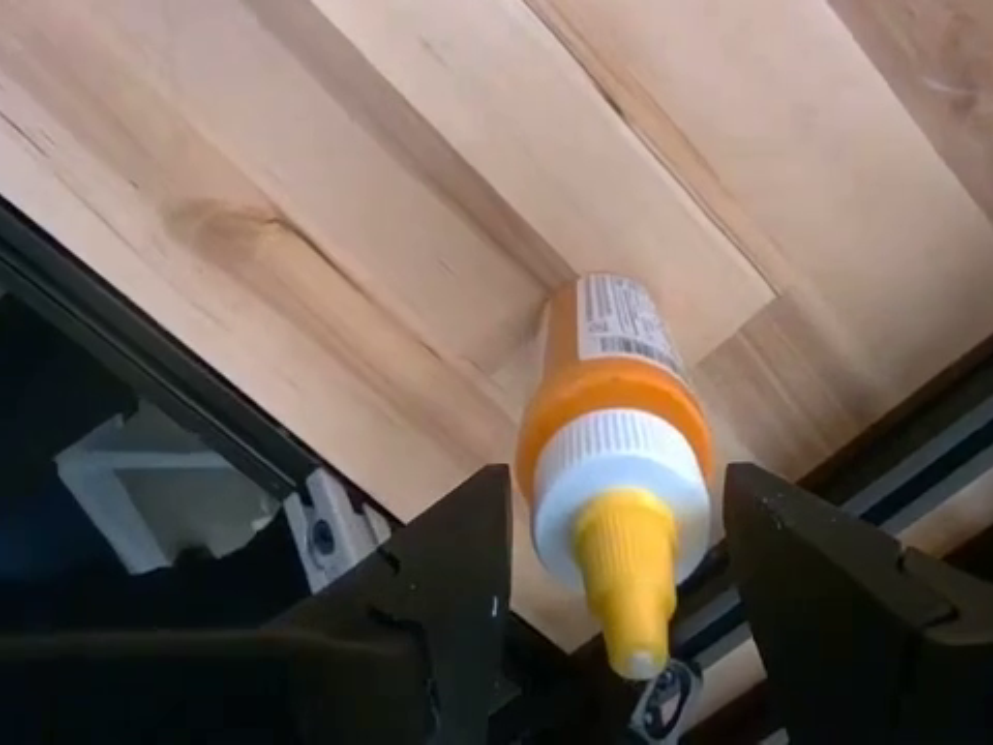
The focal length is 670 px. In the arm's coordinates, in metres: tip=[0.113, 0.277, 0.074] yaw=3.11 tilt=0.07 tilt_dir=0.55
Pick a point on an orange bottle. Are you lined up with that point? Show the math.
Orange bottle: pixel (607, 443)
Spot straight below the gripper: (631, 488)
Offset right in the picture ≈ -0.004 m
Offset up in the picture ≈ 0.013 m
Picture right, in the arm's axes = (cos(yaw), sin(yaw)) = (cos(3.11), sin(3.11)) = (-1.000, 0.032)
Picture up, in the arm's axes = (-sin(yaw), cos(yaw)) = (-0.032, -1.000)
Move = offset right · picture right + offset up · picture up = -0.004 · (-1.000, 0.032) + 0.013 · (-0.032, -1.000) = (0.004, -0.013) m
Target = tip + move = (0.113, 0.277) + (0.004, -0.013) = (0.117, 0.264) m
Length of the move = √(0.004² + (-0.013)²) = 0.014 m
Lined up (within 0.02 m)? 0.014 < 0.02, so yes
